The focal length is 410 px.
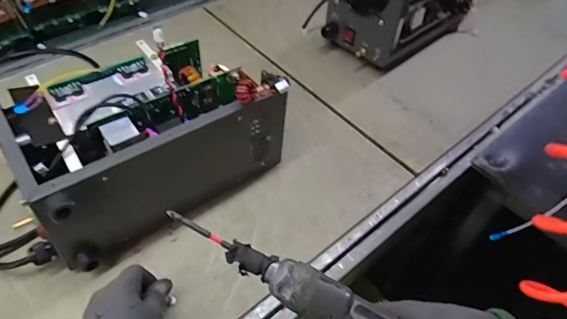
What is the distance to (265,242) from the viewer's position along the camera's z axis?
0.554 m

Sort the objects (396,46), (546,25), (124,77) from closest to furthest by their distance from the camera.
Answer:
(124,77) < (396,46) < (546,25)

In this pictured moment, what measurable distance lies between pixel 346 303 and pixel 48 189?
0.309 meters

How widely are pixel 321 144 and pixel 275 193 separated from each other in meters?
0.128

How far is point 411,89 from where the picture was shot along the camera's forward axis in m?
0.792

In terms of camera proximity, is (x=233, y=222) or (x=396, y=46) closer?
(x=233, y=222)

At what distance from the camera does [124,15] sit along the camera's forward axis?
893mm

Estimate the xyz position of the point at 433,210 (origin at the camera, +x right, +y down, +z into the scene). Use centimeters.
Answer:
(36.6, 12.4, 102.5)

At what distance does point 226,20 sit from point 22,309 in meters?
0.700

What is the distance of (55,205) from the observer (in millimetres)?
407

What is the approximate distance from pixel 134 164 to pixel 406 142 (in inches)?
16.99

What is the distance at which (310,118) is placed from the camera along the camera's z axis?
727 millimetres

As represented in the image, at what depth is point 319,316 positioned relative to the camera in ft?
1.179

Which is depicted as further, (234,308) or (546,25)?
(546,25)

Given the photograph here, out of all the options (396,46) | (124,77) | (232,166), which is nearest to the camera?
(124,77)

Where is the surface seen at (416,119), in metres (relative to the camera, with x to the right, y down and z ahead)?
(0.234, -0.071, 0.737)

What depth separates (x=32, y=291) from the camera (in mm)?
495

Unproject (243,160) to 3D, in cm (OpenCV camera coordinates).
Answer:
(-6.2, 0.2, 63.4)

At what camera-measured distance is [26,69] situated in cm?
73.8

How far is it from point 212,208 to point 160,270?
0.381 ft

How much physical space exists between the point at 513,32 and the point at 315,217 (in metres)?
0.725

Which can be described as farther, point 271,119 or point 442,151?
point 442,151

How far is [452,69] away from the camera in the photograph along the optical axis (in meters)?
0.845
